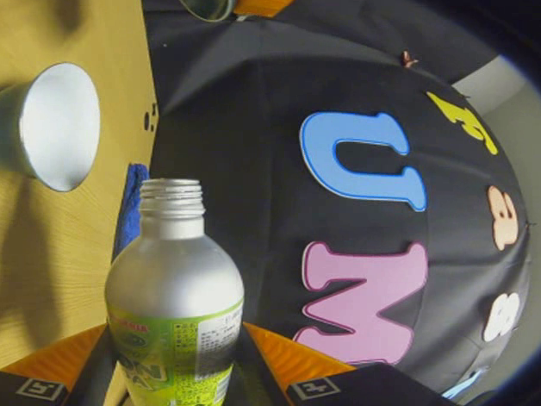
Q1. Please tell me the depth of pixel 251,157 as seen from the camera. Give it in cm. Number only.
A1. 58.3

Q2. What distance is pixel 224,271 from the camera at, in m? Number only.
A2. 0.107

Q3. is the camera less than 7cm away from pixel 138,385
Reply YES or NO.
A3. NO.

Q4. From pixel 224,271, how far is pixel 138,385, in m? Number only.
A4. 0.085

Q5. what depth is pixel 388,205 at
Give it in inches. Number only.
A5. 23.0

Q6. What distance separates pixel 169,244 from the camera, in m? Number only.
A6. 0.099

